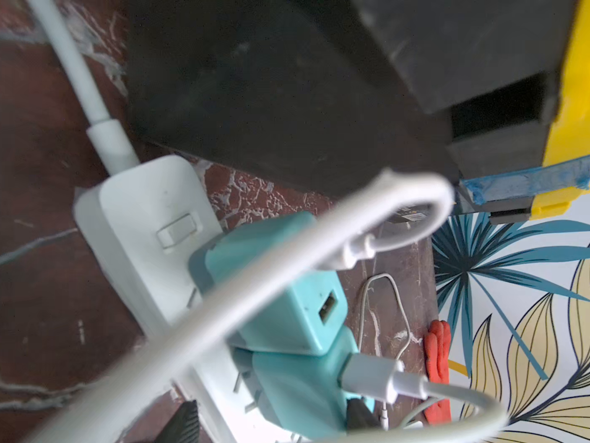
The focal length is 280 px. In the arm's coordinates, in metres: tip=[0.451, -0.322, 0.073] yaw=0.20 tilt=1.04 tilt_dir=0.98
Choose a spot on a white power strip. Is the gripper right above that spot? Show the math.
White power strip: pixel (145, 219)
Going straight down, the gripper lands at: (214, 394)
Offset right in the image ~ -0.033 m
Offset up in the image ~ 0.061 m
Image right, in the arm's axes = (cos(yaw), sin(yaw)) = (cos(0.20), sin(0.20)) = (0.980, 0.199)
Image up, in the arm's axes = (-sin(yaw), cos(yaw)) = (-0.199, 0.980)
Move = offset right * image right + offset up * image up = -0.033 * (0.980, 0.199) + 0.061 * (-0.199, 0.980) = (-0.044, 0.053) m
Goal = tip + move = (0.451, -0.322) + (-0.044, 0.053) = (0.407, -0.269) m
Distance to move = sqrt((-0.044)**2 + 0.053**2) = 0.069 m
Lined up (within 0.02 m)? 0.069 >= 0.02, so no
